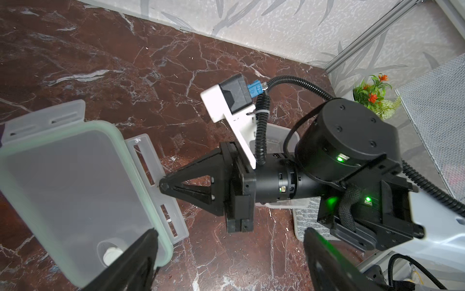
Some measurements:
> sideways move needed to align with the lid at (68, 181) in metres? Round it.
0.16 metres to the left.
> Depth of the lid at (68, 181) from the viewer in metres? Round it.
~0.16 metres.
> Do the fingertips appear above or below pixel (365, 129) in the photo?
Below.
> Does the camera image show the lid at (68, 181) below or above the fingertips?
Above.
